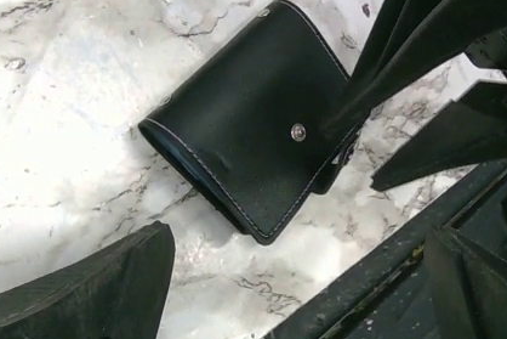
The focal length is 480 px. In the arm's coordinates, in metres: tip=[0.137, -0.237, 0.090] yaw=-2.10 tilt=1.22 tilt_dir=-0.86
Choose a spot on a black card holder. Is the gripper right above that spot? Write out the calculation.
Black card holder: at (238, 131)
Spot straight below the gripper: (182, 251)
Error right in the image ≈ 0.013 m
Error up in the image ≈ 0.053 m
Image right, in the arm's axes = (cos(yaw), sin(yaw)) = (cos(-2.10), sin(-2.10)) = (-0.505, -0.863)
Image up, in the arm's axes = (-sin(yaw), cos(yaw)) = (0.863, -0.505)
Move = error right × image right + error up × image up = 0.013 × (-0.505, -0.863) + 0.053 × (0.863, -0.505) = (0.039, -0.038) m
New position = tip + move = (0.137, -0.237) + (0.039, -0.038) = (0.176, -0.275) m
Distance to move = √(0.039² + (-0.038)²) = 0.054 m
Lined up (within 0.02 m)? 0.054 ≥ 0.02, so no
